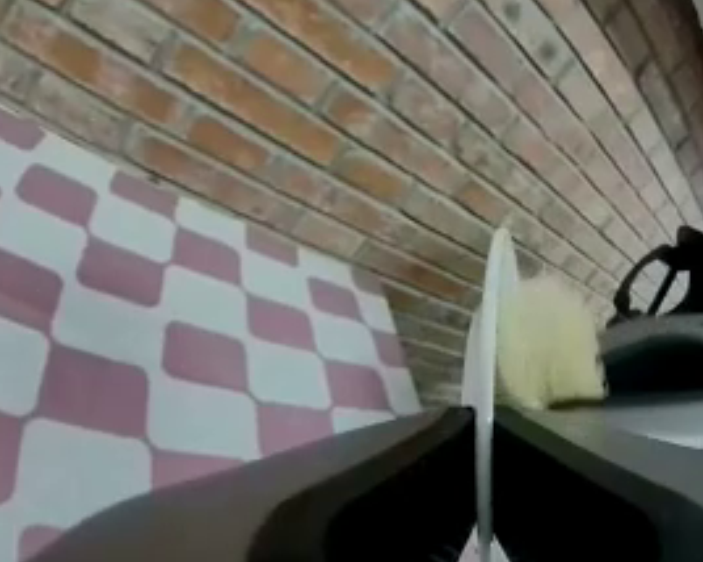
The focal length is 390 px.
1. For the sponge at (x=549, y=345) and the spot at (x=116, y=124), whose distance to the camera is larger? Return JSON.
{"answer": "spot at (x=116, y=124)"}
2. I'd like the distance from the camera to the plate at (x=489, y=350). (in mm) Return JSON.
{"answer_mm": 109}
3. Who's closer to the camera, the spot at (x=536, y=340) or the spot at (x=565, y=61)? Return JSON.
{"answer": "spot at (x=536, y=340)"}
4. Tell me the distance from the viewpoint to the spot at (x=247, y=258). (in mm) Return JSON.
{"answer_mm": 526}
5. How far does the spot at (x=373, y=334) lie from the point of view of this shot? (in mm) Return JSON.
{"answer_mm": 573}
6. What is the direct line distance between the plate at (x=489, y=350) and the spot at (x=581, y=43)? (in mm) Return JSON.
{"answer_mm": 549}
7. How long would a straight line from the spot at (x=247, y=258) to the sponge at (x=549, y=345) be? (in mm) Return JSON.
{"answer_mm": 457}
